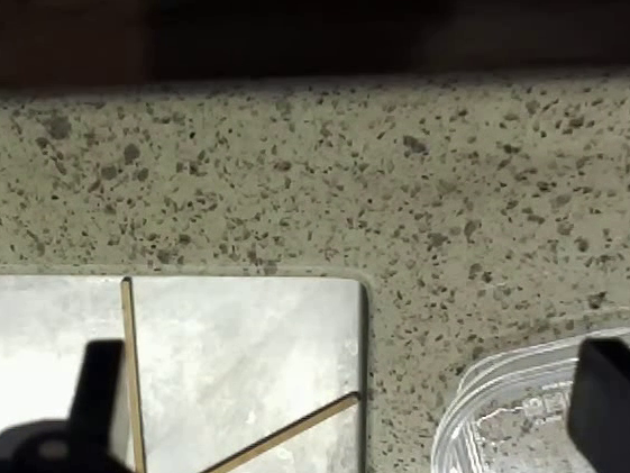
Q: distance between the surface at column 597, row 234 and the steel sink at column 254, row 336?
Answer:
24.9 cm
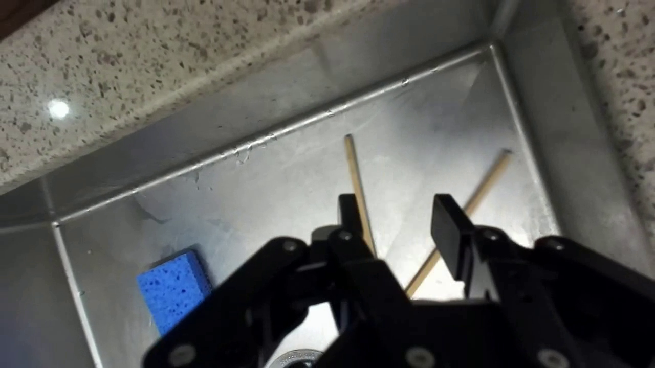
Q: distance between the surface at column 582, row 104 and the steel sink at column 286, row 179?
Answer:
25.0 cm
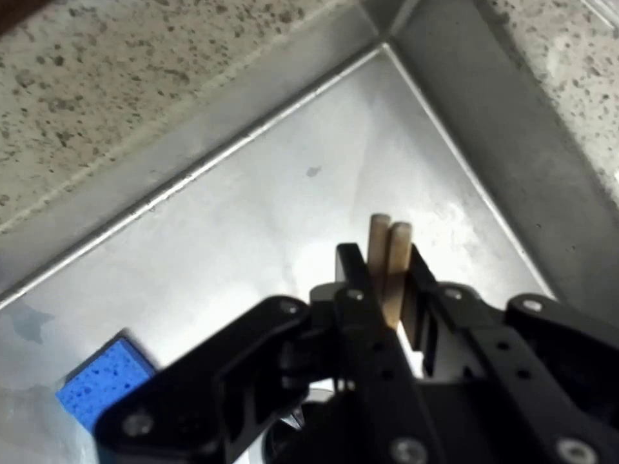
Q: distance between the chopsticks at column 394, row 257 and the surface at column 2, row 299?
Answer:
38.9 cm
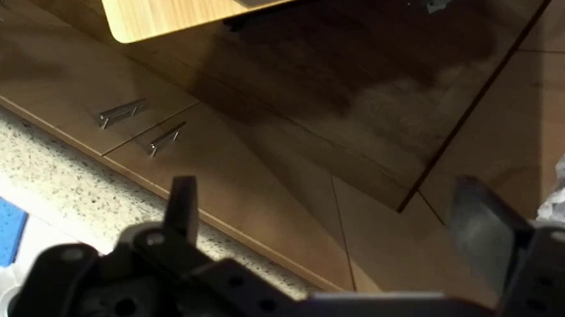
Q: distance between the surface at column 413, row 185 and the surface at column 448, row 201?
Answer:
22.9 cm
